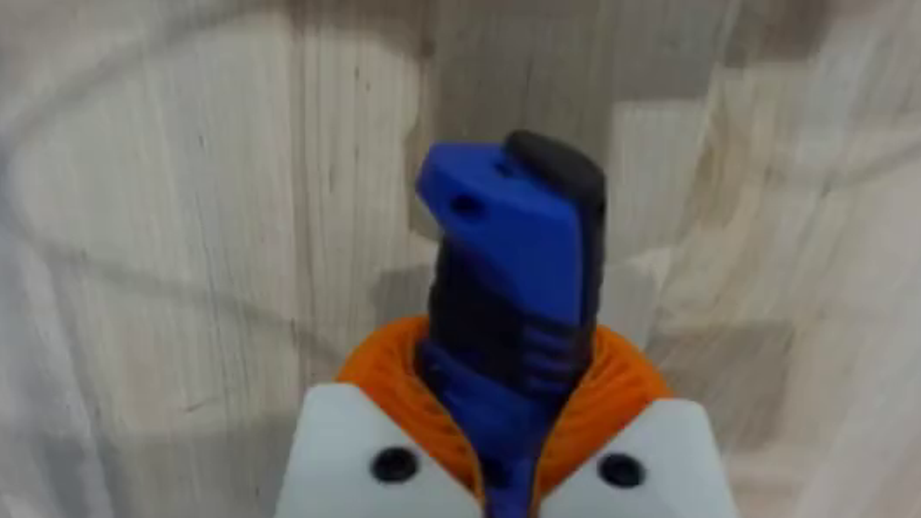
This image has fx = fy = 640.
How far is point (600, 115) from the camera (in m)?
0.21
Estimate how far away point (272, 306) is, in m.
0.25
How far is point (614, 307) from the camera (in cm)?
24.8
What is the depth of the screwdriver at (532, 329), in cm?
17.0
